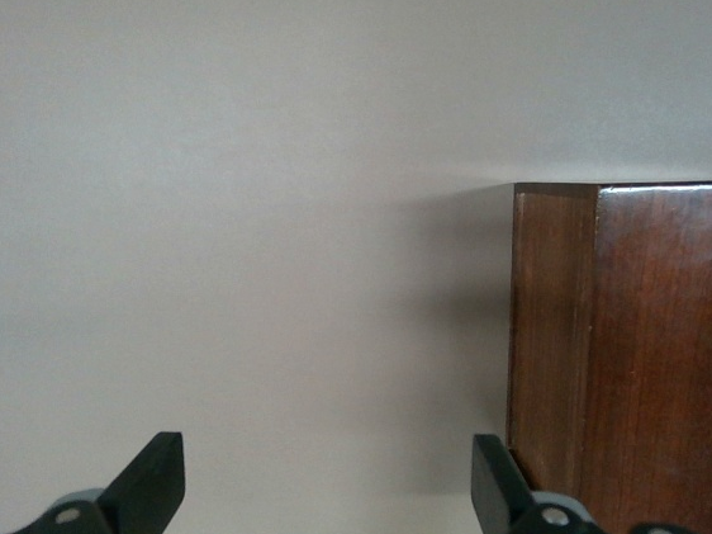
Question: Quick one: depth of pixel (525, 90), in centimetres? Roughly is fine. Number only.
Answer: 56

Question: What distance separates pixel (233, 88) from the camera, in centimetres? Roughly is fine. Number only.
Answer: 57

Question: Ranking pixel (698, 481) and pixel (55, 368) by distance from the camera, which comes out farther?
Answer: pixel (55, 368)

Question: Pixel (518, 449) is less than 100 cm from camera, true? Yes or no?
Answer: yes

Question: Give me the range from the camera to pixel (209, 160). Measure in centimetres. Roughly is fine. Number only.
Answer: 58

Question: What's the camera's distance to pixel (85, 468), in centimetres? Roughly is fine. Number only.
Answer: 65

